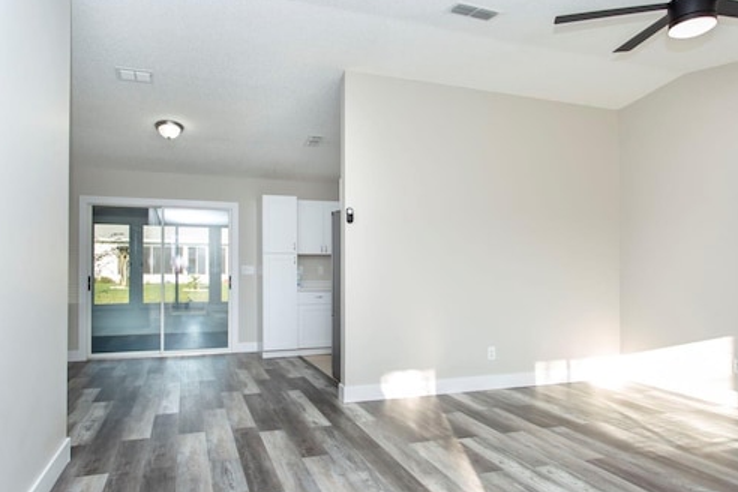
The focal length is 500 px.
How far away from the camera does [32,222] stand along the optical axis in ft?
7.87

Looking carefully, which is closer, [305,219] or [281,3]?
[281,3]

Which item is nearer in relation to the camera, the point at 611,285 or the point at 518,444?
the point at 518,444

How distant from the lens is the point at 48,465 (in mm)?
2708

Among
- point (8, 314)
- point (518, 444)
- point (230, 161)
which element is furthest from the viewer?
point (230, 161)

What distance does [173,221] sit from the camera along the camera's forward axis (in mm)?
6874

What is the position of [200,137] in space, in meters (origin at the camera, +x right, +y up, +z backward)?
(-1.94, 1.25, -5.70)

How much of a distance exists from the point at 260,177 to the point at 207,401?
3567 millimetres

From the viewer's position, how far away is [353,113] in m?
4.49

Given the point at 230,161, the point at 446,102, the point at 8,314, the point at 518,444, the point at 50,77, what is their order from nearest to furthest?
the point at 8,314 → the point at 50,77 → the point at 518,444 → the point at 446,102 → the point at 230,161

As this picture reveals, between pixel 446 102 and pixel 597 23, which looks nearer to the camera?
pixel 597 23

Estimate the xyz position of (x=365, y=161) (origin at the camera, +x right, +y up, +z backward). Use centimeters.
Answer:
(-3, 77, -453)

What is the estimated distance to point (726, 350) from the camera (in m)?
4.43

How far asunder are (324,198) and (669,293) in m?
4.64

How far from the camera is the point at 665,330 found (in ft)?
16.4

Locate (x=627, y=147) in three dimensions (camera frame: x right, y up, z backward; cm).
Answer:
(282, 108, -544)

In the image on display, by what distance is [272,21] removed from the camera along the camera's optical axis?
12.3 ft

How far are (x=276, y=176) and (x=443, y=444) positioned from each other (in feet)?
15.6

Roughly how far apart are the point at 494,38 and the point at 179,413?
159 inches

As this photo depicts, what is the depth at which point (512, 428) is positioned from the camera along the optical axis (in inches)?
148

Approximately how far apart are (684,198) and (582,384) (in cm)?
208

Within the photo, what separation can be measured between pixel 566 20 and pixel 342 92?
87.6 inches

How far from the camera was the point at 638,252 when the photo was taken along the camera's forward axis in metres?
5.28
